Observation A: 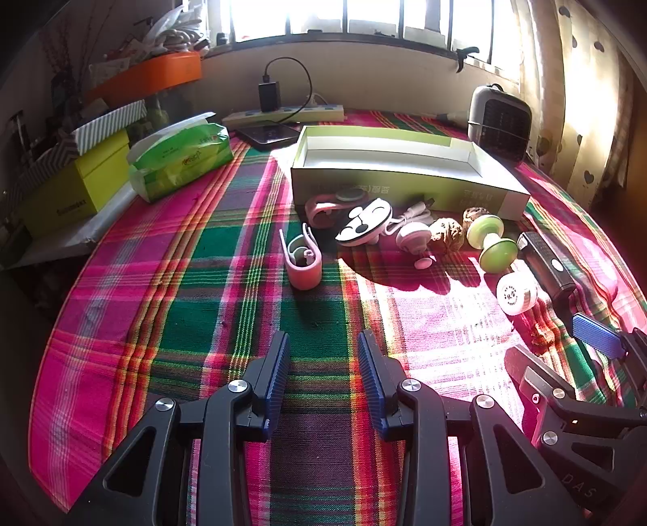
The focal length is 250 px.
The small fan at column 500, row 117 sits two hundred sixty-one millimetres from the camera.
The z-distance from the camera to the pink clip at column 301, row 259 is one hundred fifty-four millimetres.
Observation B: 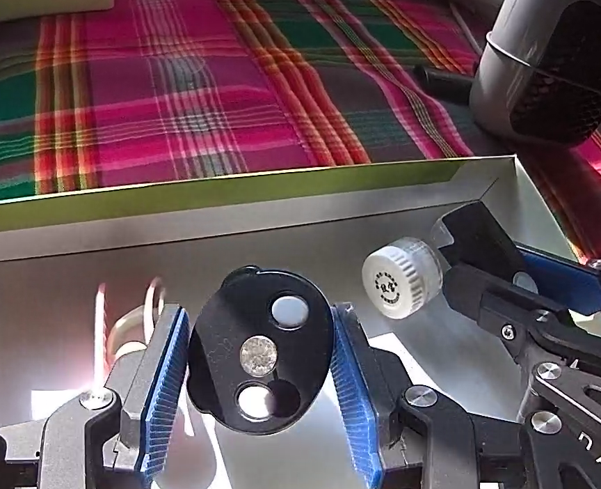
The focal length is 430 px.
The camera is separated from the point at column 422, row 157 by two hundred twenty-six millimetres.
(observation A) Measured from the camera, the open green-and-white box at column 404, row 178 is one hundred eighty-five millimetres away.
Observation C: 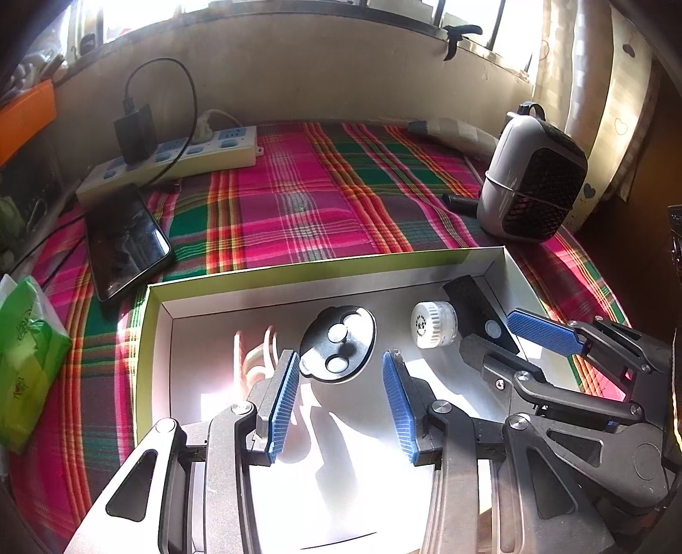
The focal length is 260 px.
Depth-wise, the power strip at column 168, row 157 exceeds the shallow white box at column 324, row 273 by seventy-six millimetres.
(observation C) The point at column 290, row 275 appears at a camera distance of one hundred forty-one millimetres.
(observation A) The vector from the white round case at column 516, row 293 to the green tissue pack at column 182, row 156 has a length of three hundred fifty-three millimetres.
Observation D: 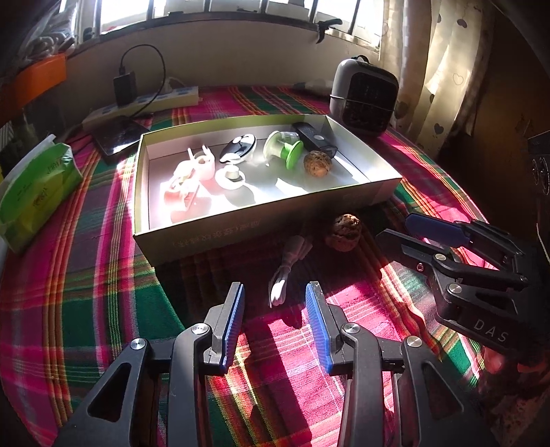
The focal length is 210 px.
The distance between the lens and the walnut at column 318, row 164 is two hundred one millimetres.
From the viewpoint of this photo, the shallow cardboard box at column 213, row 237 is one hundred thirty-six millimetres away.
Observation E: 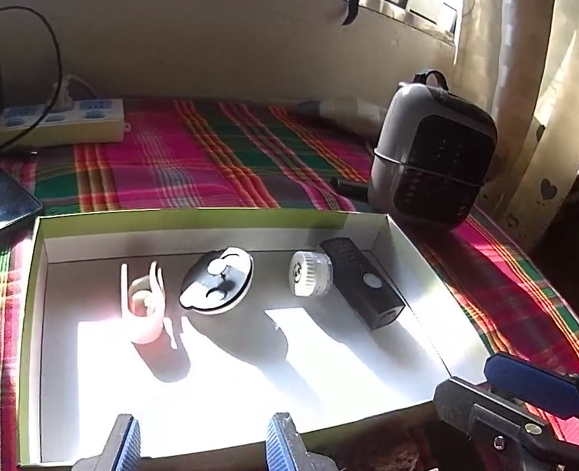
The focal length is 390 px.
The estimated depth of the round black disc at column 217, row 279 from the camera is two hundred ten millimetres.
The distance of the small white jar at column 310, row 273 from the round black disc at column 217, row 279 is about fifty-five millimetres.
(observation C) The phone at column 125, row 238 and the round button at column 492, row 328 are two hundred eighty-eight millimetres apart.
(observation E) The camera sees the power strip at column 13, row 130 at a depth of three hundred three millimetres.
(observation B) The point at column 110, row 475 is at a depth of sixty-five millimetres.
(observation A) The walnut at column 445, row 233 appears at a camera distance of one hundred fifty-six millimetres.
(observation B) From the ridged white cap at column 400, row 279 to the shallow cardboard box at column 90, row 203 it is one hundred seven millimetres.
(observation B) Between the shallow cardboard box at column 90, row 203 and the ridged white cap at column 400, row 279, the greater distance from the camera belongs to the ridged white cap.
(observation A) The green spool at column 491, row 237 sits one hundred forty-nine millimetres from the camera.
